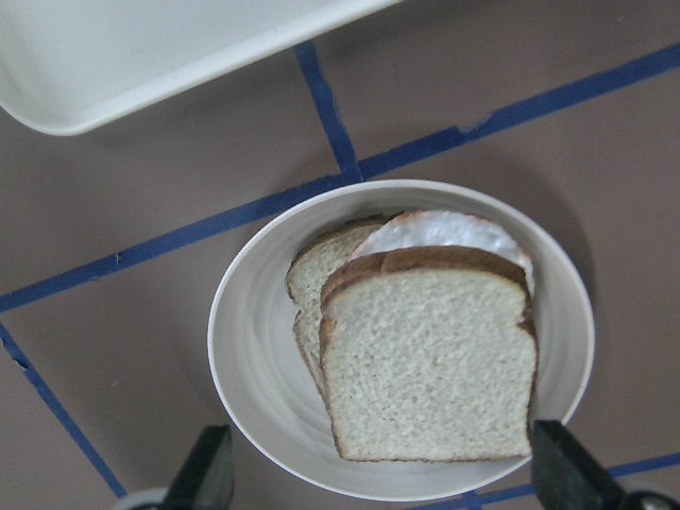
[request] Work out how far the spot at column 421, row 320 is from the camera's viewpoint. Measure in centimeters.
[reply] 24.9 cm
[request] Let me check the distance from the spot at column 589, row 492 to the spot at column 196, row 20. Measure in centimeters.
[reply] 27.1 cm
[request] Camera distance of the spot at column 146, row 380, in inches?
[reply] 14.2 in
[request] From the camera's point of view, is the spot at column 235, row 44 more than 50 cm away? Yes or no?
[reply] no
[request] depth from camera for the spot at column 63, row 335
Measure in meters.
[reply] 0.353 m
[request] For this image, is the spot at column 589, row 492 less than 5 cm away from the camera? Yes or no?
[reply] no
